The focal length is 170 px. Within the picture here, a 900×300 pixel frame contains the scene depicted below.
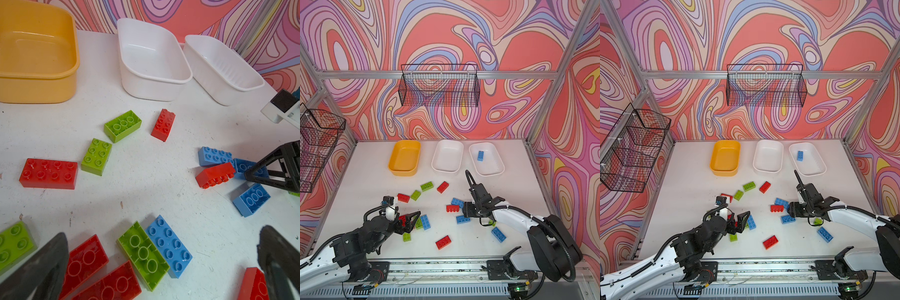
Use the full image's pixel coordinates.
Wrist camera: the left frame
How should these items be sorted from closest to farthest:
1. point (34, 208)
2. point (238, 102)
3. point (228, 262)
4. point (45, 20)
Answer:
point (34, 208), point (228, 262), point (45, 20), point (238, 102)

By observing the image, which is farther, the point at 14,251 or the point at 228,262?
the point at 228,262

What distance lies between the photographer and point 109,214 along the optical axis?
23.6 centimetres

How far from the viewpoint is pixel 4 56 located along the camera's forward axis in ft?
1.100

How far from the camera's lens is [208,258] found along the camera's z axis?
0.792 feet

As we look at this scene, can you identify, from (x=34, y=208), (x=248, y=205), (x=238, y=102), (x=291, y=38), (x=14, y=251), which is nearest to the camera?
(x=14, y=251)

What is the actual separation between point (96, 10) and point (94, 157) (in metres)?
0.466

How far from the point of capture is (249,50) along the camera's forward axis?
0.761 m

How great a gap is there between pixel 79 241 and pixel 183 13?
703mm

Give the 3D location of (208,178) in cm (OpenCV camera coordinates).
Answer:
(9.6, 4.3, 27.7)

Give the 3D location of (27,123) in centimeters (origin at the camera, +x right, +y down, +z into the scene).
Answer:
(-20.2, -4.1, 27.4)

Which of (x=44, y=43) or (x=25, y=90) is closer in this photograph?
(x=25, y=90)

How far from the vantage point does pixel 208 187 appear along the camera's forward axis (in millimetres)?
297

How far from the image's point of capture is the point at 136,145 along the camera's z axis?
31.2 cm

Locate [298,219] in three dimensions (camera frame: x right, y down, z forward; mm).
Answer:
(285, 124, 325)

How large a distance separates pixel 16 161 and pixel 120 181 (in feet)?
0.491

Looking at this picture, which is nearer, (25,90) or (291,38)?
(25,90)

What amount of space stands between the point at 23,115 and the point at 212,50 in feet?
1.898

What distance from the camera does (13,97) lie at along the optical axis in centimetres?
26.9

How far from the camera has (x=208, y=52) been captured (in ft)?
1.894

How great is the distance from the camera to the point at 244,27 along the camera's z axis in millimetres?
718

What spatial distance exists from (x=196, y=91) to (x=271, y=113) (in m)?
0.223

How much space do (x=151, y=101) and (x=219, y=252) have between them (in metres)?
0.300
